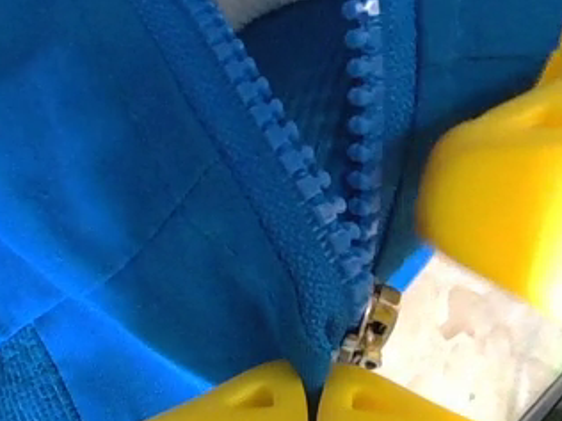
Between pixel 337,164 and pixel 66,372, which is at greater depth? pixel 66,372
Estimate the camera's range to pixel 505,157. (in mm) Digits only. 77
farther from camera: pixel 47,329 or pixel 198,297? pixel 47,329
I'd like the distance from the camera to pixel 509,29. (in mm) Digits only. 96
